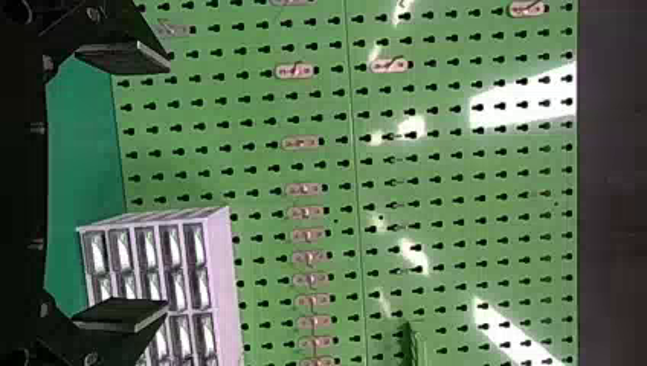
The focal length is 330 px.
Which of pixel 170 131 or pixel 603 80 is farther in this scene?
pixel 603 80

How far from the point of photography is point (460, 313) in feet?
2.457

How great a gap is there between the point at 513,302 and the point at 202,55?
0.878m

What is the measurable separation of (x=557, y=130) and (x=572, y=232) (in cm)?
23.4

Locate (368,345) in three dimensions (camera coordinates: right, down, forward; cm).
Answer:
(10.4, 36.6, 74.9)

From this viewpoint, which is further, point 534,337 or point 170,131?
point 534,337

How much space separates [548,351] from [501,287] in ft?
0.652

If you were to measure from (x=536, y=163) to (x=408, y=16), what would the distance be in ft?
1.410

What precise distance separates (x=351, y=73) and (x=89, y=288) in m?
0.637

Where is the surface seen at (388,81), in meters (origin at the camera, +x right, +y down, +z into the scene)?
(0.139, -0.220, 0.699)

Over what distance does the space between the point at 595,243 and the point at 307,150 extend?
761 mm

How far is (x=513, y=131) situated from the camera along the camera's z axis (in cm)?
71.5

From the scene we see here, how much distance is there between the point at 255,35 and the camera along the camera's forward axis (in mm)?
684

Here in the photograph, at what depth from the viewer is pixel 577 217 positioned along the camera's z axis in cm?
81.5

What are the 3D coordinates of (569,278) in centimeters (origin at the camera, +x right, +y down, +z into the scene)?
(57.2, 21.6, 75.5)

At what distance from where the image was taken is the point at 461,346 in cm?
76.3

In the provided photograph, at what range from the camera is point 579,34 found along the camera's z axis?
778mm

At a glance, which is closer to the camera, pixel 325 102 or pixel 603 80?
pixel 325 102

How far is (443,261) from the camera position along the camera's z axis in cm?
73.7

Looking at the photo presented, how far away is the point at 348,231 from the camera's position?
74.1 cm

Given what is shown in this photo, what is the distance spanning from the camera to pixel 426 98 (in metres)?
0.704
